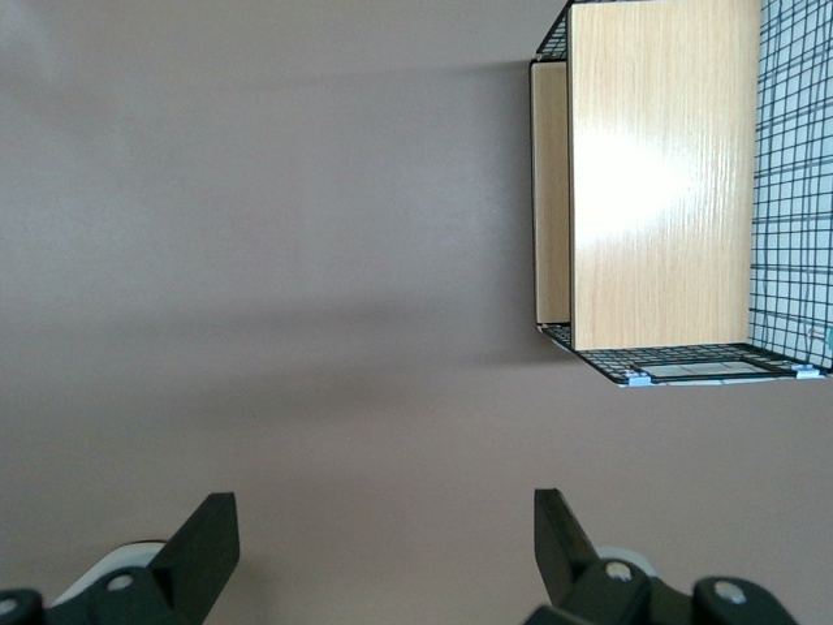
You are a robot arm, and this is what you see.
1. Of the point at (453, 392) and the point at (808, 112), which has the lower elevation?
point at (453, 392)
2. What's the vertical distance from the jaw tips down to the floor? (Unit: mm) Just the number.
449
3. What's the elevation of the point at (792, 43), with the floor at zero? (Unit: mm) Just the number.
167
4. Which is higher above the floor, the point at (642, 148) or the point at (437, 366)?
point at (642, 148)
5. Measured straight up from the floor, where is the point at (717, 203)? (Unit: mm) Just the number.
149
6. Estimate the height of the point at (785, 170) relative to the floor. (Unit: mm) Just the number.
172
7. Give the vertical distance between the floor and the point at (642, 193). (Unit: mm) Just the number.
150
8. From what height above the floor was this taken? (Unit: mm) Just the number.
596
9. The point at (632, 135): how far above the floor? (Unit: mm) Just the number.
150
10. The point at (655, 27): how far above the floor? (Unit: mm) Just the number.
148
